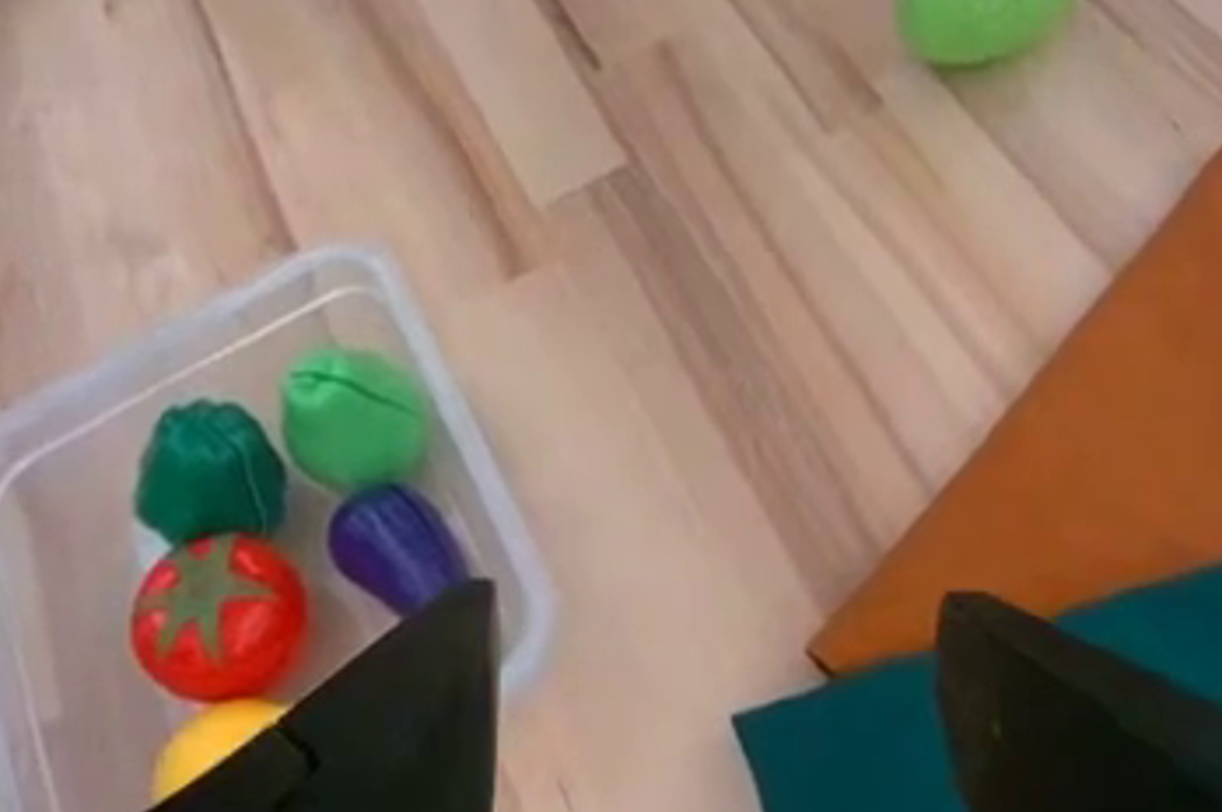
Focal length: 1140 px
> Does the red tomato at (215, 628) have to shift right or left so it's in the horizontal middle of the photo?
A: left
B: right
B
> Measured from the camera's view, what's the offset of the red tomato at (215, 628) from the purple eggplant at (393, 551) in left/right, up/down and forward/back?
A: 0.052 metres left / 0.022 metres down / 0.013 metres back
B: 0.052 metres left / 0.022 metres up / 0.013 metres back
C: 0.052 metres right / 0.022 metres up / 0.013 metres back
D: 0.052 metres right / 0.022 metres down / 0.013 metres back
A
> Check this for me: is the red tomato at (215, 628) narrower than 0.03 metres?
A: Yes
B: No
B
